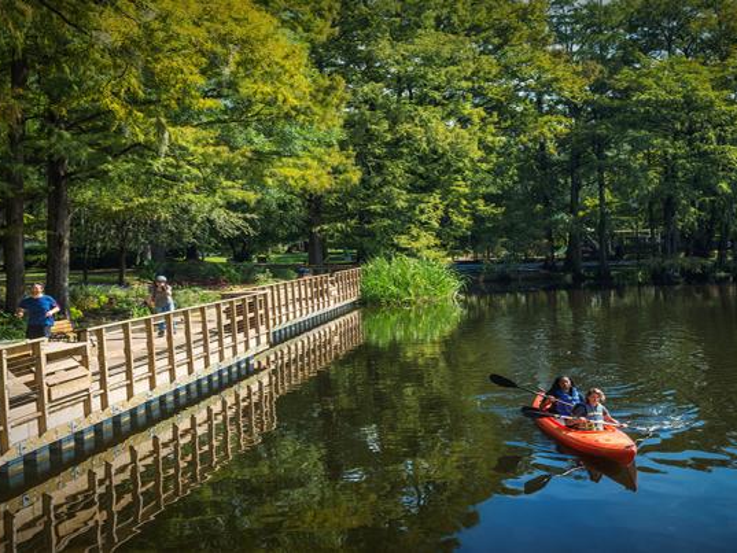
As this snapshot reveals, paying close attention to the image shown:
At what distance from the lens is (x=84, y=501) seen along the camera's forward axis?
1221cm

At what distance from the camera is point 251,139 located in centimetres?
2928

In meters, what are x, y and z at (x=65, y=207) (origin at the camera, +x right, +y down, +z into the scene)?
(-9.35, -2.12, 25.29)

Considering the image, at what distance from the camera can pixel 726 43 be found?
57.5 metres

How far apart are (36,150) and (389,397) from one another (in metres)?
13.5

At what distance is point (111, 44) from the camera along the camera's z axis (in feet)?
55.5

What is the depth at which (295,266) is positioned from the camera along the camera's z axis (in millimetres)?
50050

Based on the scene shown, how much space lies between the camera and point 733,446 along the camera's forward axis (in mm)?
14067

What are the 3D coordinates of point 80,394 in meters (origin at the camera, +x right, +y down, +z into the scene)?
(-5.12, 2.10, 14.58)

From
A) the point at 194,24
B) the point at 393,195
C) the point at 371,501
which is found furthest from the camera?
the point at 393,195

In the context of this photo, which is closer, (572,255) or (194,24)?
(194,24)

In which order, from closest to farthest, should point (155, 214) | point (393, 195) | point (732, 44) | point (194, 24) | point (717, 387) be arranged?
point (717, 387), point (194, 24), point (155, 214), point (393, 195), point (732, 44)

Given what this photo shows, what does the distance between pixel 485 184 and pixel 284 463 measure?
43.6m

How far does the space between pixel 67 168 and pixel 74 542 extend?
18085 millimetres

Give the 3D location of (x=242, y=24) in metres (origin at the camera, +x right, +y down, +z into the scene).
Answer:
(-3.86, -7.72, 25.05)

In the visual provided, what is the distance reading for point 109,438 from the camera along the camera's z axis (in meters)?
15.8

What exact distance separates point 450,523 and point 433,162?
4244cm

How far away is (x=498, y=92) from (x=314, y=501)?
48.3 m

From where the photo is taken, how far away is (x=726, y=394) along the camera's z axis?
1822cm

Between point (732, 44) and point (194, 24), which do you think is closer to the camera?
point (194, 24)

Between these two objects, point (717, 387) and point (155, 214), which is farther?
point (155, 214)

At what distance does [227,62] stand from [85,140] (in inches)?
194

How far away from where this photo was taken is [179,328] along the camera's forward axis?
24.6 m
